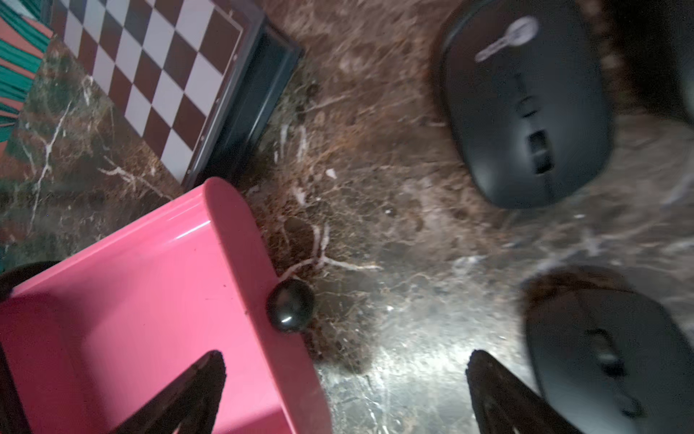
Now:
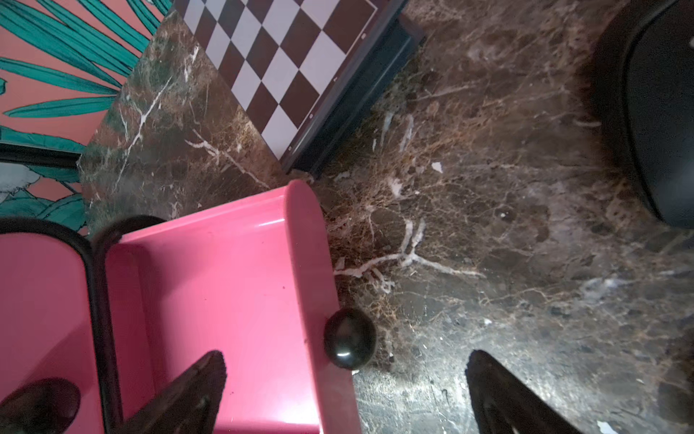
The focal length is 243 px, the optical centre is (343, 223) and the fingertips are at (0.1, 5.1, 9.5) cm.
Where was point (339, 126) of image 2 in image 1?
[242, 141]
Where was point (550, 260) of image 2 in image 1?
[428, 246]
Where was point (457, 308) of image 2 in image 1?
[365, 300]
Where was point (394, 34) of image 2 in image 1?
[270, 51]
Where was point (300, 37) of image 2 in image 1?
[179, 59]
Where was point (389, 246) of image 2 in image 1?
[303, 252]
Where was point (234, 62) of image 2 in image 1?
[122, 87]
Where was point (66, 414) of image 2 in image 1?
out of view
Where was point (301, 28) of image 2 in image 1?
[179, 51]
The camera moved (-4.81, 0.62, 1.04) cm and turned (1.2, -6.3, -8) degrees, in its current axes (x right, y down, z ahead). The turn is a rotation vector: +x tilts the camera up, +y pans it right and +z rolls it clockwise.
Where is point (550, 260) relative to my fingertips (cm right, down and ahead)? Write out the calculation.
Same point in image 1: (428, 246)
Lens distortion: small
Without the rotation = (428, 246) rotated by (-1.2, 6.3, 8) degrees = (455, 266)
Disparity in x = 455 − 550 = -95 px
Pixels from centre = 455 − 343 = 112 px
Depth = (focal length × move right − pixels from centre × move ahead) ÷ disparity = (243 × (-4.81) − 112 × 1.04) ÷ (-95) = (-1168.83 − 116.48) ÷ (-95) = -1285.31 ÷ (-95) = 13.5 cm
Right of the camera ≈ 11.5 cm
Down from the camera ≈ 1.9 cm
Offset = (right, down, depth) − fingertips = (11.5, 1.9, 13.5) − (0.1, 5.1, 9.5) = (11.4, -3.2, 4.0) cm
Would closing now pinch that exact spot? no
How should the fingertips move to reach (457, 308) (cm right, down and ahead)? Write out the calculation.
Same point in image 1: (365, 300)
Lens distortion: small
Without the rotation = (365, 300) rotated by (-1.2, 6.3, 8) degrees = (381, 311)
Disparity in x = 381 − 457 = -76 px
Pixels from centre = 381 − 343 = 38 px
Depth = (focal length × move right − pixels from centre × move ahead) ÷ disparity = (243 × (-4.81) − 38 × 1.04) ÷ (-76) = (-1168.83 − 39.52) ÷ (-76) = -1208.35 ÷ (-76) = 15.9 cm
Right of the camera ≈ 7.5 cm
Down from the camera ≈ 5.2 cm
Offset = (right, down, depth) − fingertips = (7.5, 5.2, 15.9) − (0.1, 5.1, 9.5) = (7.4, 0.1, 6.4) cm
Would closing now pinch that exact spot? no
